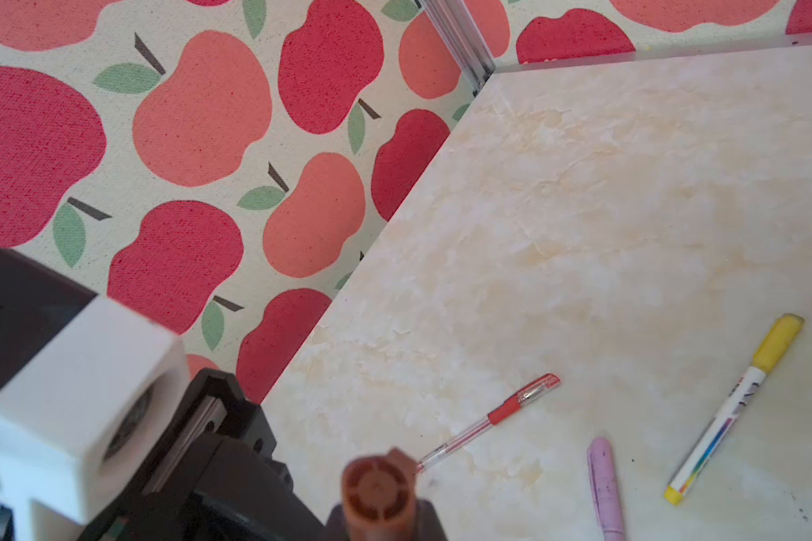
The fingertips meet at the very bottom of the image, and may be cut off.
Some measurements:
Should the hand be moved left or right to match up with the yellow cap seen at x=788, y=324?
Right
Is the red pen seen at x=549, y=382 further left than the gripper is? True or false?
False
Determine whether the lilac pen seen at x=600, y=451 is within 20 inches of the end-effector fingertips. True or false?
True
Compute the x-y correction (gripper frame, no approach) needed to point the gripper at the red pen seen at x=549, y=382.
Right: 14.7 centimetres, then down: 17.3 centimetres
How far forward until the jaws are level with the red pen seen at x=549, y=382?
24.3 centimetres
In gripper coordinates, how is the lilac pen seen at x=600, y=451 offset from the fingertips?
Right: 16.1 centimetres, then down: 17.5 centimetres, then forward: 17.7 centimetres
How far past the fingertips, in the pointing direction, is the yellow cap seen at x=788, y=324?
18.9 centimetres
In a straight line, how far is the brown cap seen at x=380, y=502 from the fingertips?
2.7 centimetres
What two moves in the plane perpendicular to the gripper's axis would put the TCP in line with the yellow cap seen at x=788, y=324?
Right: 27.1 centimetres, then down: 8.4 centimetres
